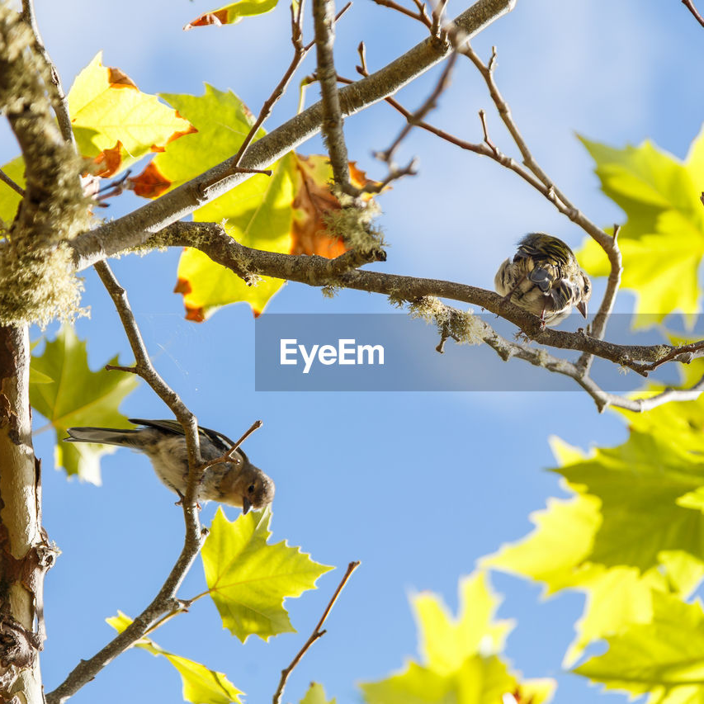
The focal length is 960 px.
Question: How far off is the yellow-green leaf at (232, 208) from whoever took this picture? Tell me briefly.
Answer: About 648 millimetres.

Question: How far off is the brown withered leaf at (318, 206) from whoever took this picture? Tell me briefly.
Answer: About 665 millimetres.

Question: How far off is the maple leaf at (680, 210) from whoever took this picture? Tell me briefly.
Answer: About 693 millimetres.

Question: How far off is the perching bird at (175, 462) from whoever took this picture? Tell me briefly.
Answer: About 643 millimetres.

